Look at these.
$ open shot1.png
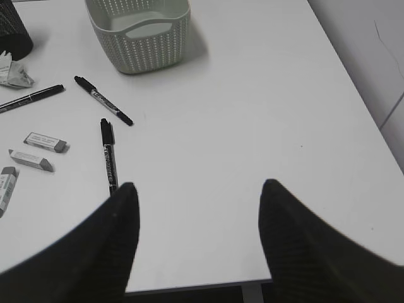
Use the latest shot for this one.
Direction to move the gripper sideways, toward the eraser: left.
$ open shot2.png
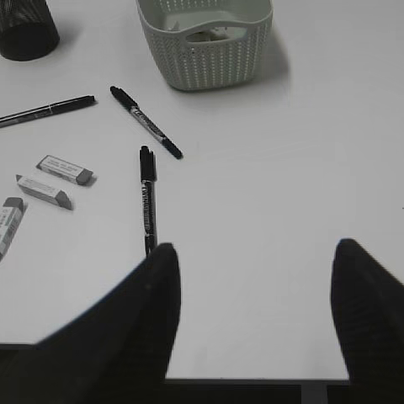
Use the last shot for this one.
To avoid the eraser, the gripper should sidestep right.
